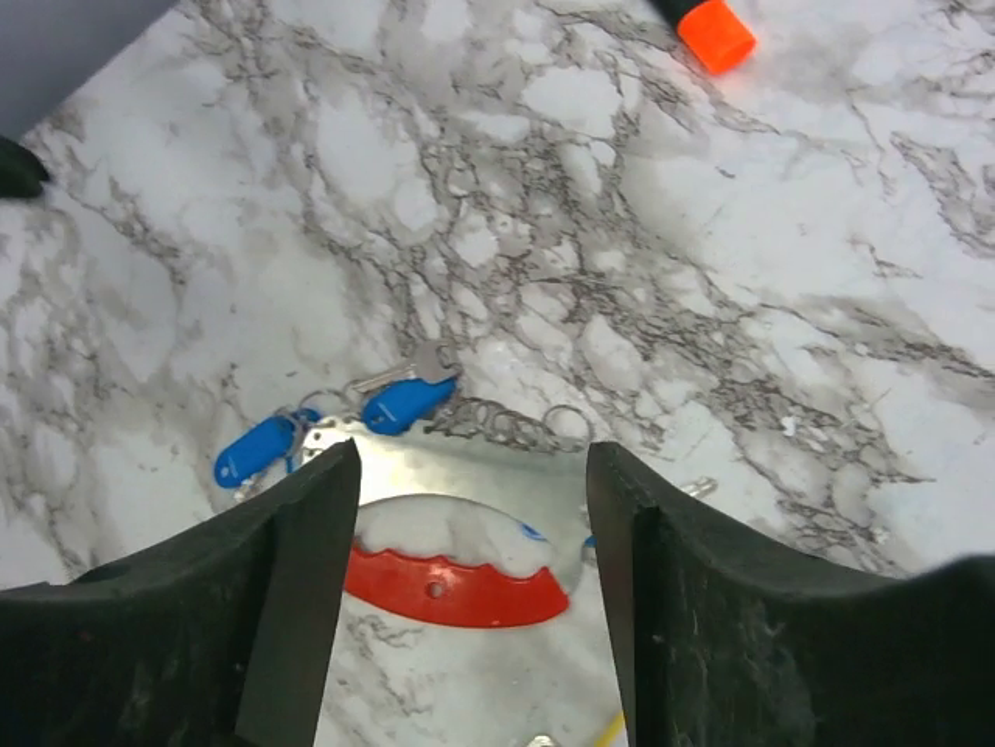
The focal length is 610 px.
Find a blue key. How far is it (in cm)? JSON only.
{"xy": [389, 413], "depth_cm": 28.7}
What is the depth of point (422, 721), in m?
0.26
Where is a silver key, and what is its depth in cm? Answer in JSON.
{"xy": [432, 364], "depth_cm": 30.3}
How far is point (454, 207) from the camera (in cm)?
32.6
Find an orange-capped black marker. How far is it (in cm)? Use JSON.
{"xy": [706, 24], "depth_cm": 30.7}
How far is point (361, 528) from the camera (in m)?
0.29
